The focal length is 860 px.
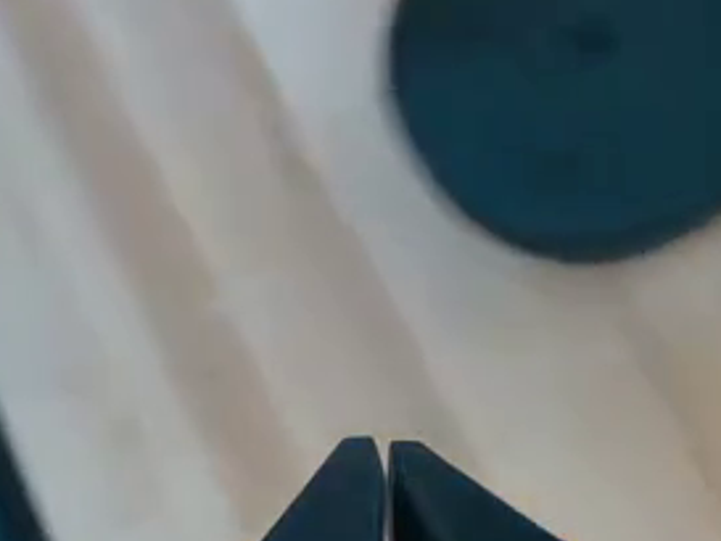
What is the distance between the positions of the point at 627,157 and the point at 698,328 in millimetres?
38

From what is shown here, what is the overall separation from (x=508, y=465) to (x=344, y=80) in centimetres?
10.0

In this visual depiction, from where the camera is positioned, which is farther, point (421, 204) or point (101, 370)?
point (101, 370)

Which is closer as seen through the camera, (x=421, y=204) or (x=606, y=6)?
(x=606, y=6)

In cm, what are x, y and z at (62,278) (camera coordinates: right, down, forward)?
(-9.0, 0.2, 25.7)

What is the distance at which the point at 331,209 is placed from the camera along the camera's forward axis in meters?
0.21

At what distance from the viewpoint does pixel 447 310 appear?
0.20m

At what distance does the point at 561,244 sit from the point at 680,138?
31 mm

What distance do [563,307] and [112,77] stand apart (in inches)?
5.64

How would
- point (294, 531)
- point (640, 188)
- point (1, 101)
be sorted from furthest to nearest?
point (1, 101)
point (640, 188)
point (294, 531)

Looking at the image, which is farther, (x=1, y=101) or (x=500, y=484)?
(x=1, y=101)

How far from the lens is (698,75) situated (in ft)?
0.56

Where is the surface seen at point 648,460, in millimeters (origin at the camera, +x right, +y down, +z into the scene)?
(60, 40, 181)

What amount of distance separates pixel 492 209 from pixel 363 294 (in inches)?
1.56

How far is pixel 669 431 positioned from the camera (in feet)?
0.59

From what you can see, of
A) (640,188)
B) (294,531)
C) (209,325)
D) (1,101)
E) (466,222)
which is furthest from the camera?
(1,101)

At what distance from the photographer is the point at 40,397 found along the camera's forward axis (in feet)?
0.86

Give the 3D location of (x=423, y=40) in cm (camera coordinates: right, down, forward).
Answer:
(1.4, -5.1, 19.8)

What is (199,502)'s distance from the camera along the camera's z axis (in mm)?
234

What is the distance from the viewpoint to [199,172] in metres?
0.23

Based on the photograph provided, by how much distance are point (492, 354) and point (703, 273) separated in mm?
48

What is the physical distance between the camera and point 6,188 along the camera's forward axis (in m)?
0.27

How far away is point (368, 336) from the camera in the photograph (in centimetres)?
21.1
